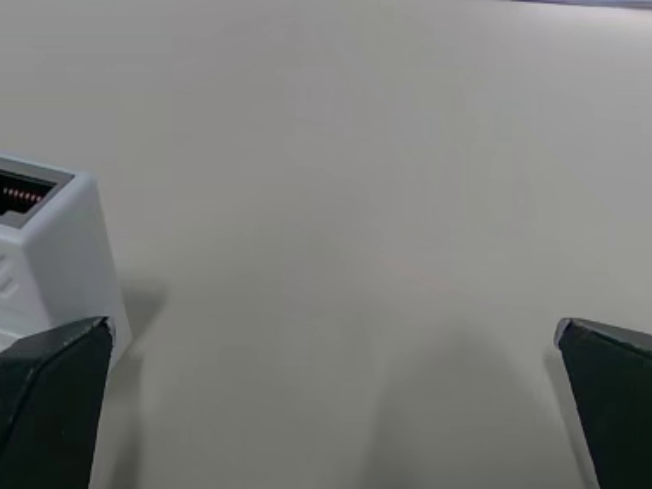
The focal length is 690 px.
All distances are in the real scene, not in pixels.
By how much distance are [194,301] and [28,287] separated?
0.036 metres

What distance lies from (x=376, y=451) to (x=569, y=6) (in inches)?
6.75

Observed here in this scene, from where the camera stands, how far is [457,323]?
0.118m

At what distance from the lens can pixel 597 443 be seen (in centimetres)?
8.9

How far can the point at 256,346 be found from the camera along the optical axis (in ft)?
0.375

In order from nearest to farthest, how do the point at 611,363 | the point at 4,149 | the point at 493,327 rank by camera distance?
1. the point at 611,363
2. the point at 493,327
3. the point at 4,149

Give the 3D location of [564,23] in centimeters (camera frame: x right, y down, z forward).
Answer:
(7.1, -6.6, 21.5)

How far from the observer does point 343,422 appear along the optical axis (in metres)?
0.103

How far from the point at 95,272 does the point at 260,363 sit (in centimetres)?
3.0

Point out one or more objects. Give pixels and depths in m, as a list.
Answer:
- white coupler (14, 251): 0.087 m

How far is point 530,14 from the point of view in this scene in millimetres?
220

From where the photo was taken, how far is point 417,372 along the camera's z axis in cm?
11.0

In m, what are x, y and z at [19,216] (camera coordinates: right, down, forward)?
(-0.041, -0.004, 0.090)

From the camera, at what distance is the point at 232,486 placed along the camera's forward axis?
0.311ft

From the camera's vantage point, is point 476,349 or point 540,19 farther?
point 540,19

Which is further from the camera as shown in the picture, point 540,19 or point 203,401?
point 540,19

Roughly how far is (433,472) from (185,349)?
46 millimetres

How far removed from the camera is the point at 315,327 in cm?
11.7
